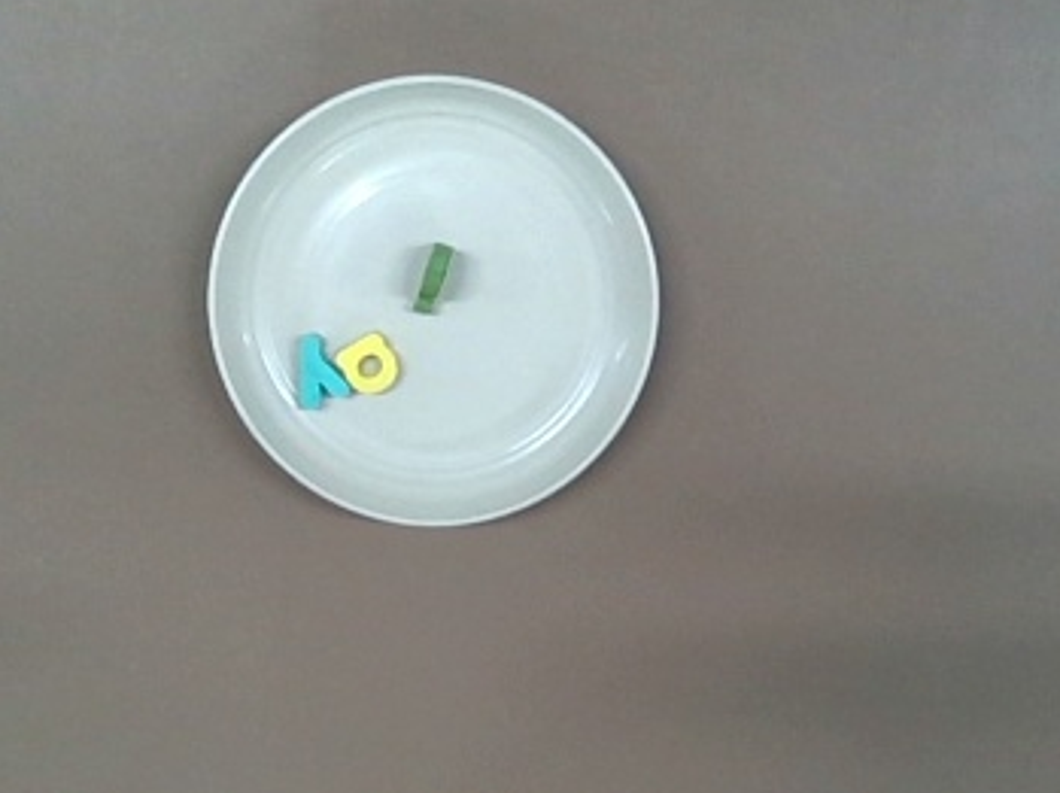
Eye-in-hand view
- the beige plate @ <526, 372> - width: 20.0 cm.
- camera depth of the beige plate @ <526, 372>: 54.6 cm.
